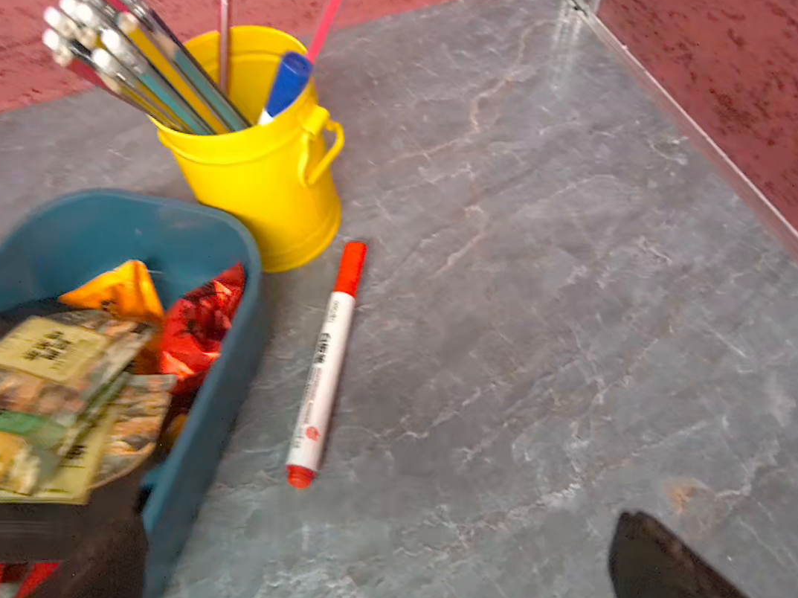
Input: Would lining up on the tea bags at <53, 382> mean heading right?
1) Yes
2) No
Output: 2)
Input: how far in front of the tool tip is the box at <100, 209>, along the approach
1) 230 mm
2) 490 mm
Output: 1)
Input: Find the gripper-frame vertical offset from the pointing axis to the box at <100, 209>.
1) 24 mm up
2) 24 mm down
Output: 2)
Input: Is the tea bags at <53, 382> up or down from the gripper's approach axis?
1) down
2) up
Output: 1)
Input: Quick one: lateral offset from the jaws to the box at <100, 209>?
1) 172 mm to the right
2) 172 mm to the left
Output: 2)
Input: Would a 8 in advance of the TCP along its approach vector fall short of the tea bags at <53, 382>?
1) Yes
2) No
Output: 2)
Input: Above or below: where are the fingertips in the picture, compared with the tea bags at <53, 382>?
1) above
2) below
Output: 2)
